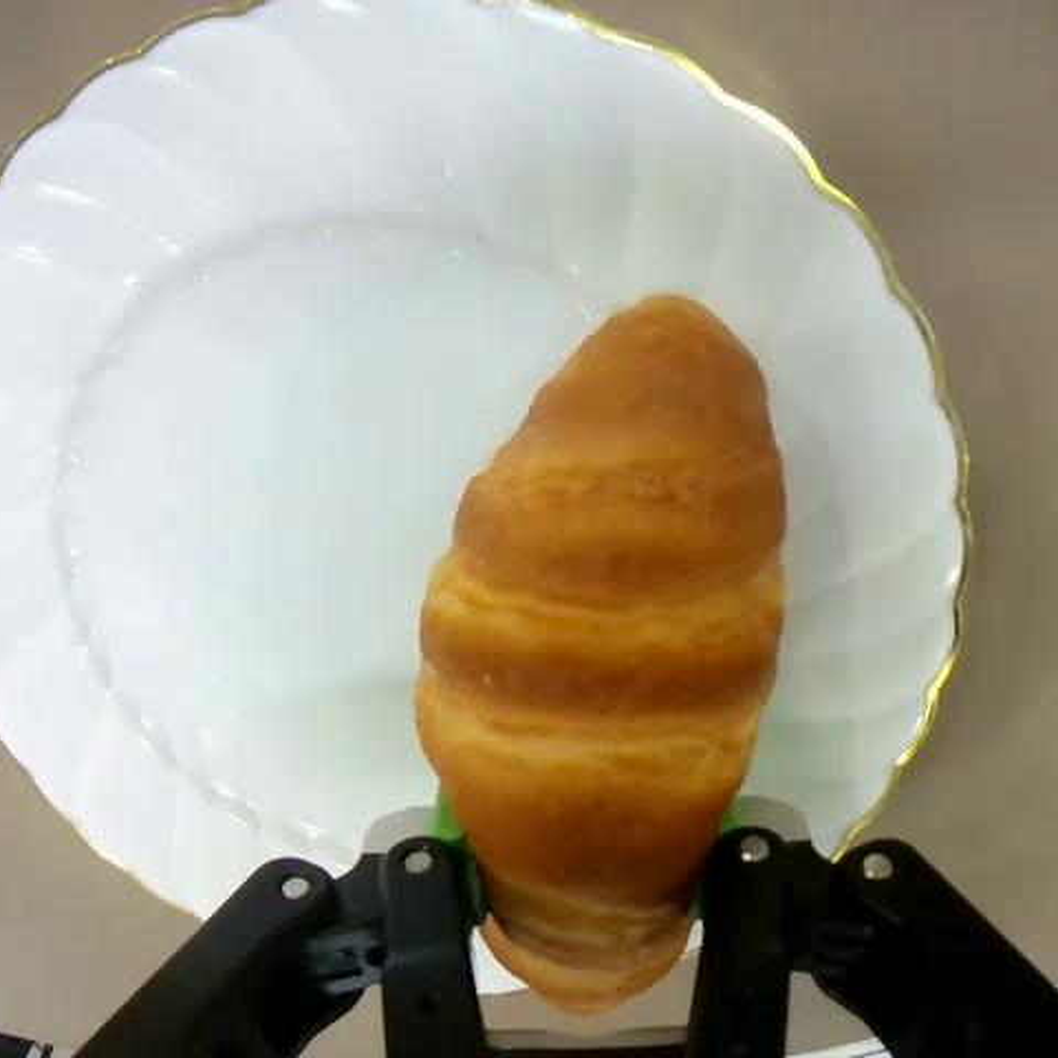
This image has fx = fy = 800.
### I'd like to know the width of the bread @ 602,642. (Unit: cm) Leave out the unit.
4.9

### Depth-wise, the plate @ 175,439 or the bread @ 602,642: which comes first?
bread

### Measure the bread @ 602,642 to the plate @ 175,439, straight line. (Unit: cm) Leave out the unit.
8.8

